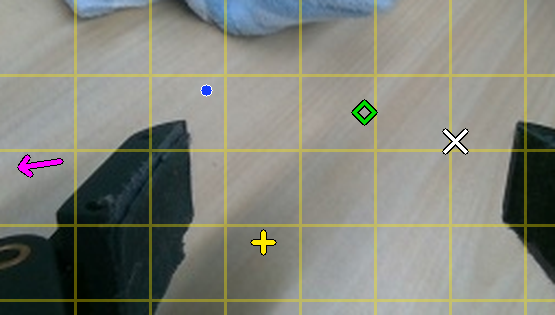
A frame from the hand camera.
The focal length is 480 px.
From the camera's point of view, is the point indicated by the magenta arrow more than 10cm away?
yep

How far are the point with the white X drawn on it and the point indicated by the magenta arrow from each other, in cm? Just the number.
15.3

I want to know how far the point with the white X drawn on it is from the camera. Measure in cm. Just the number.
19.0

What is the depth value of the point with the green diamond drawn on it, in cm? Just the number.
18.0

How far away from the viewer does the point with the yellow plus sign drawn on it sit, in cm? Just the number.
14.6

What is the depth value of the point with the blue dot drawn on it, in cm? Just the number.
16.0

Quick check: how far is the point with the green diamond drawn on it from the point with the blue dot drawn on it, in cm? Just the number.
6.0

